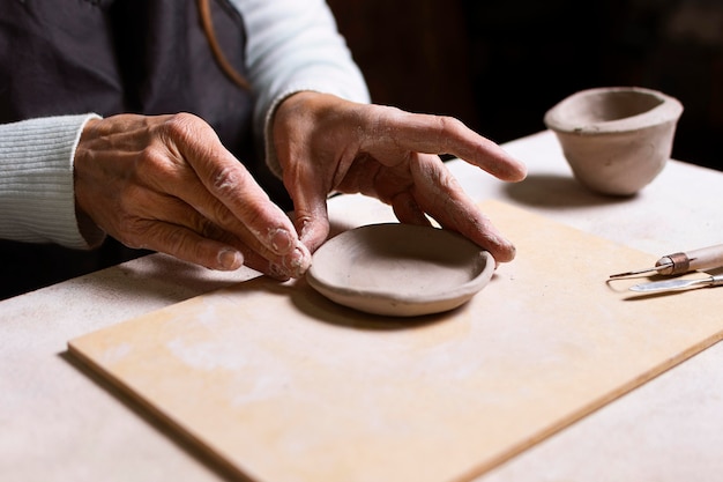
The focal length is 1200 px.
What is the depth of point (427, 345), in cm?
73.3
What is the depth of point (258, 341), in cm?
74.0
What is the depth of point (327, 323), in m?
0.759
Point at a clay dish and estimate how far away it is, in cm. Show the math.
Pixel: (401, 269)
Opposite edges: (311, 269), (493, 269)
Apparent size = 493 - 311 = 182 px
True size ~ 12.3 cm
Depth = focal length * true size / apparent size = 1200 * 12.3 / 182 = 81.1 cm
